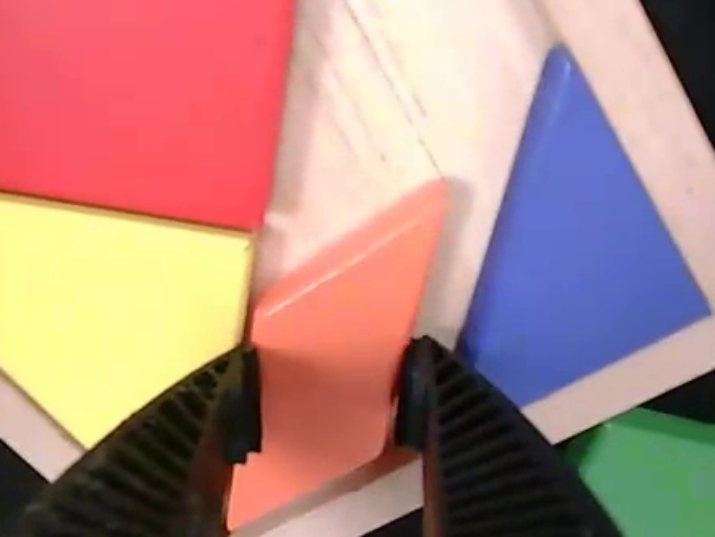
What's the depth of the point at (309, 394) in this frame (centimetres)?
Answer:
Around 12.4 centimetres.
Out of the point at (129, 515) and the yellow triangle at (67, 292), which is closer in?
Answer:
The point at (129, 515).
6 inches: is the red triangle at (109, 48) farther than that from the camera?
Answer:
No.
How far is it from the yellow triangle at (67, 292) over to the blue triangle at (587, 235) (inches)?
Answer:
Around 3.1 inches.
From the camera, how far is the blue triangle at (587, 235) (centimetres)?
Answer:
Around 11.1 centimetres.
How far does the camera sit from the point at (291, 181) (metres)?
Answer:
Around 0.110 metres.
